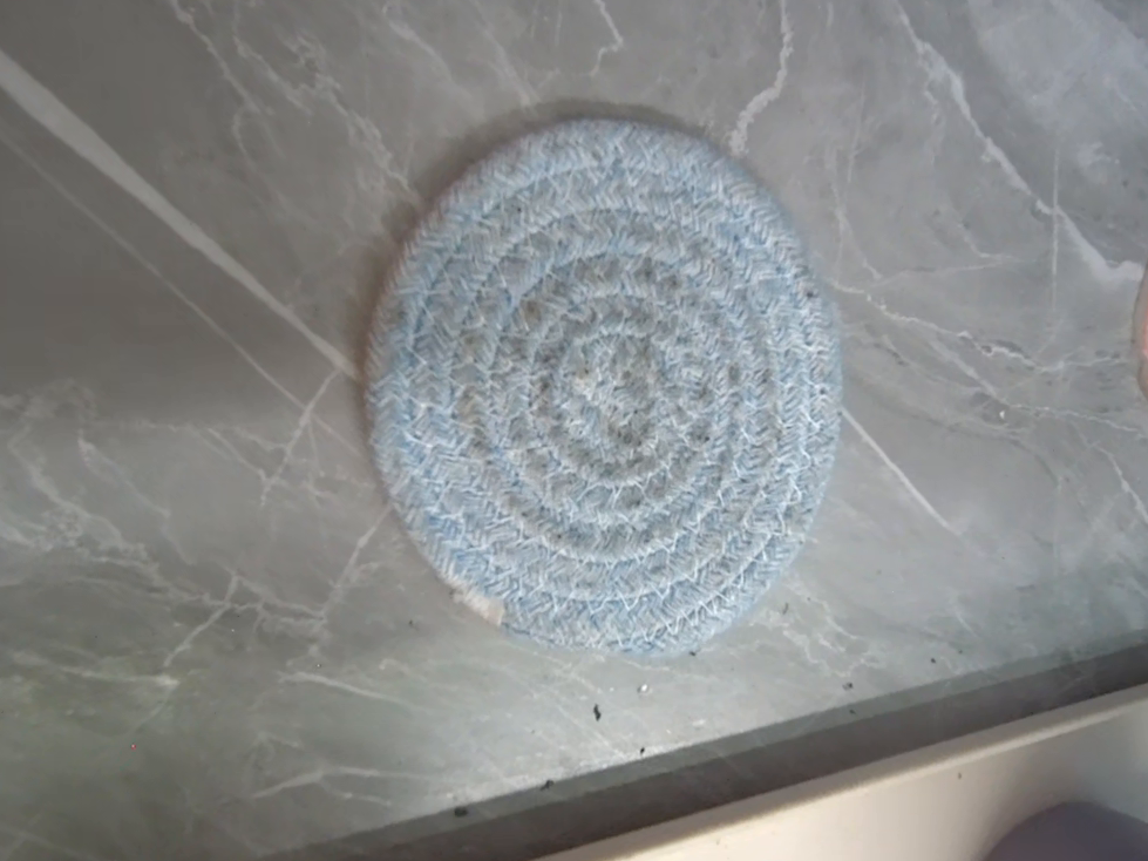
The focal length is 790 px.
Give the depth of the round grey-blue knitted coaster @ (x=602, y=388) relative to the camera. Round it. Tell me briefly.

About 17 cm from the camera.

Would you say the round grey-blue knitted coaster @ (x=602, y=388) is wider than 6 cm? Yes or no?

yes

